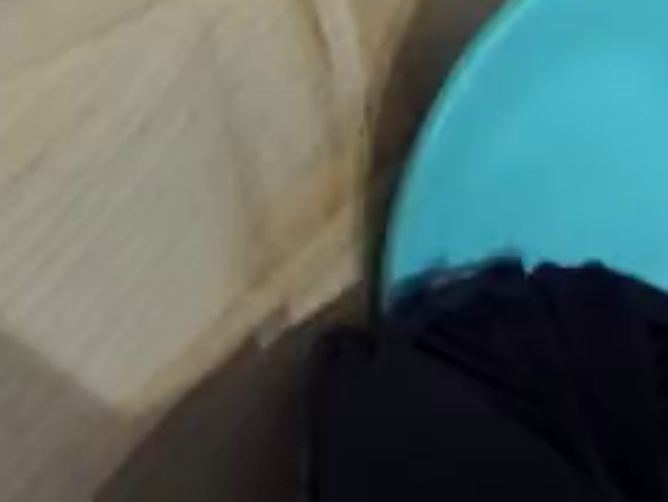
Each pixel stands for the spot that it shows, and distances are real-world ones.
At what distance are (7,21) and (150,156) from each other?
2.8 cm

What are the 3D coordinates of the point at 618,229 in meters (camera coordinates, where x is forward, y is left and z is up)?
(0.219, -0.060, 0.005)

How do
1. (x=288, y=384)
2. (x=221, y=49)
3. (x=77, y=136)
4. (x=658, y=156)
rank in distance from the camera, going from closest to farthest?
1. (x=77, y=136)
2. (x=221, y=49)
3. (x=288, y=384)
4. (x=658, y=156)

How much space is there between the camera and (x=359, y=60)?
0.175m

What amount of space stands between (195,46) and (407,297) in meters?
0.069

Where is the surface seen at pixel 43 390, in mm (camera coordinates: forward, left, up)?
(120, 34, -16)

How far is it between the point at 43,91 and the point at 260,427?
0.224ft

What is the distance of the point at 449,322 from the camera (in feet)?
0.565

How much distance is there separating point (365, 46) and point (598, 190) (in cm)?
6.6

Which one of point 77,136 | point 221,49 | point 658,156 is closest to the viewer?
point 77,136

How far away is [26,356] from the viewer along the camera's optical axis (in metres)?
0.117

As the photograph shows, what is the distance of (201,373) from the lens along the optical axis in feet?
0.481

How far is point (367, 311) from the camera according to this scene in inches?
7.26

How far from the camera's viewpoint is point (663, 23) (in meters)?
0.209

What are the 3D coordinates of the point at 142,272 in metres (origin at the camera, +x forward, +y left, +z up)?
(0.133, 0.025, -0.003)

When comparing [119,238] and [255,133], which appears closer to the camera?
[119,238]

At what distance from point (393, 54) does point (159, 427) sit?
3.08 inches

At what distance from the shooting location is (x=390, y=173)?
0.599 ft

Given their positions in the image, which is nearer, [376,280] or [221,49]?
[221,49]

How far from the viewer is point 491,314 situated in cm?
17.3

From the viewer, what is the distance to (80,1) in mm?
118

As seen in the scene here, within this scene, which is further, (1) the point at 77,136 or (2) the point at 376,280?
(2) the point at 376,280

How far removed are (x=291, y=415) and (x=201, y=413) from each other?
0.025 meters
